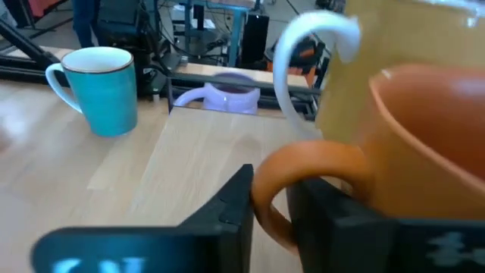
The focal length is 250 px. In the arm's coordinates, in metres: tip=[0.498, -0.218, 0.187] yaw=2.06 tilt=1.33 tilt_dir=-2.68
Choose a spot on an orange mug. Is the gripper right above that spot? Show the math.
Orange mug: pixel (394, 144)
Spot straight below the gripper: (250, 237)
Gap right in the image ≈ 0.024 m
Gap up in the image ≈ -0.027 m, ignoring height (the point only appears above the landing spot because of the viewpoint)
Image right, in the arm's axes = (cos(yaw), sin(yaw)) = (cos(2.06), sin(2.06)) = (-0.470, 0.883)
Image up, in the arm's axes = (-sin(yaw), cos(yaw)) = (-0.883, -0.470)
Move = gap right × image right + gap up × image up = 0.024 × (-0.470, 0.883) + (-0.027) × (-0.883, -0.470) = (0.013, 0.034) m
Goal = tip + move = (0.498, -0.218) + (0.013, 0.034) = (0.511, -0.184) m
Length of the move = √(0.013² + 0.034²) = 0.036 m
Lined up (within 0.02 m)? 0.036 ≥ 0.02, so no
